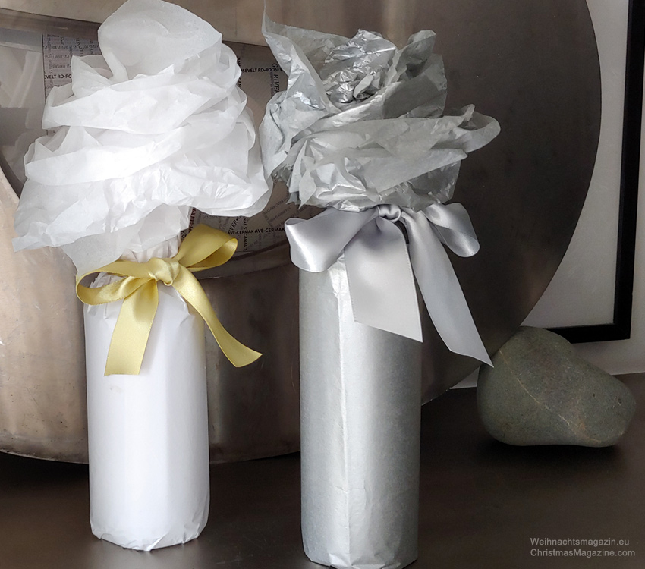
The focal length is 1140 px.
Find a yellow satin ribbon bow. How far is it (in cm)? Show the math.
Location: (147, 298)
Edges: (112, 333), (237, 246)
Size in pixels = √((237 − 112)² + (333 − 246)²) = 152 px
Real size ≈ 9.9 cm
Distance from the camera = focal length × real size / size in pixels = 1140 × 9.9 / 152 = 74.2 cm
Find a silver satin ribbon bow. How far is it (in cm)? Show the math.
Location: (396, 267)
Edges: (288, 220), (490, 363)
Size in pixels = √((490 − 288)² + (363 − 220)²) = 247 px
Real size ≈ 15.3 cm
Distance from the camera = focal length × real size / size in pixels = 1140 × 15.3 / 247 = 70.6 cm
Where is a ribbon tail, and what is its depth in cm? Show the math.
Location: (442, 290)
Edges: (409, 213), (489, 365)
Size in pixels = √((489 − 409)² + (365 − 213)²) = 172 px
Real size ≈ 10.9 cm
Distance from the camera = focal length × real size / size in pixels = 1140 × 10.9 / 172 = 72.2 cm
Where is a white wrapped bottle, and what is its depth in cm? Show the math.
Location: (148, 429)
Edges: (148, 550), (157, 284)
Size in pixels = √((157 − 148)² + (550 − 284)²) = 266 px
Real size ≈ 17.6 cm
Distance from the camera = focal length × real size / size in pixels = 1140 × 17.6 / 266 = 75.4 cm
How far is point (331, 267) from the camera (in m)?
0.717
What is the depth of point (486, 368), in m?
0.949
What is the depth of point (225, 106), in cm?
72.3
